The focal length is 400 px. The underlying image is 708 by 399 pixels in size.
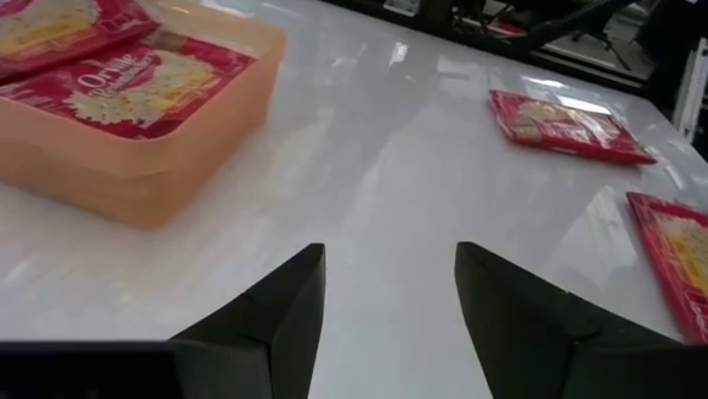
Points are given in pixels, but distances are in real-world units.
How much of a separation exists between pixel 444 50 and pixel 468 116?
0.196 meters

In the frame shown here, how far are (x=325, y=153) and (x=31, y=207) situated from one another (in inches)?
7.52

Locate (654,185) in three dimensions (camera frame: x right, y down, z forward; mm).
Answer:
(307, -14, 400)

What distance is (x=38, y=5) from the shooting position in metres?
0.268

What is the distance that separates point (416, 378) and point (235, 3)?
530mm

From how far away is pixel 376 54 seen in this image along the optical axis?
0.505 m

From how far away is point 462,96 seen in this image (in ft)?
1.533

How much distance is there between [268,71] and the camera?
30.0 centimetres

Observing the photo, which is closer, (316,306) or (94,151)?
(316,306)

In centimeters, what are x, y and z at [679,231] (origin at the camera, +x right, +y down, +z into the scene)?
(26.5, 2.6, 31.9)

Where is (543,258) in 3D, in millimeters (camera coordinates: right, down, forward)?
(131, 41, 274)

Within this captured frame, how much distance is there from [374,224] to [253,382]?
0.690 feet

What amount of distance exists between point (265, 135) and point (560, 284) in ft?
0.788

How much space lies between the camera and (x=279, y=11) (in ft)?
1.797

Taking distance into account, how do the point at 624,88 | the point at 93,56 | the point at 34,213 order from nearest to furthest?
the point at 34,213
the point at 93,56
the point at 624,88

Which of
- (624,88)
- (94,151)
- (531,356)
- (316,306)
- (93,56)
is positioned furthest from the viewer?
(624,88)

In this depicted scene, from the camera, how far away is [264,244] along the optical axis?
0.228 m

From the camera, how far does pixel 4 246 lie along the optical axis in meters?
0.195

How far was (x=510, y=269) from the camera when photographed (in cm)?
8.5

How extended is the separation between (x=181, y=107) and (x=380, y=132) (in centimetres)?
17.4

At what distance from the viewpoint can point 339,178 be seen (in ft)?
0.971

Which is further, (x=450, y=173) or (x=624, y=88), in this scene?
(x=624, y=88)

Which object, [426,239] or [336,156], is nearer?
[426,239]
